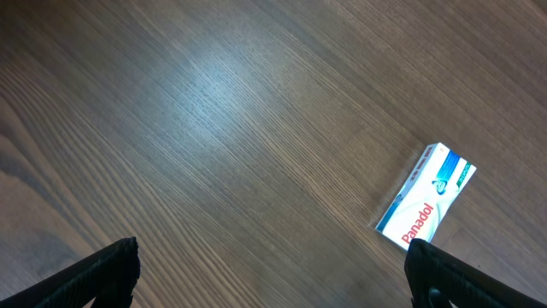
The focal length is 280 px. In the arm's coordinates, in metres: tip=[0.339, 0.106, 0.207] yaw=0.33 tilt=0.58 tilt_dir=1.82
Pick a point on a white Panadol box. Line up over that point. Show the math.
White Panadol box: at (443, 171)
Where the gripper would land: (262, 207)
Gap right in the image ≈ 0.196 m
Gap up in the image ≈ 0.041 m
Image right, in the arm's axes = (cos(yaw), sin(yaw)) = (cos(0.33), sin(0.33)) = (0.946, 0.324)
Image up, in the arm's axes = (-sin(yaw), cos(yaw)) = (-0.324, 0.946)
Move = gap right × image right + gap up × image up = 0.196 × (0.946, 0.324) + 0.041 × (-0.324, 0.946) = (0.172, 0.102) m
New position = tip + move = (0.339, 0.106) + (0.172, 0.102) = (0.511, 0.208) m
Length of the move = √(0.172² + 0.102²) = 0.200 m
Lined up before moving (within 0.02 m)? 0.200 ≥ 0.02, so no
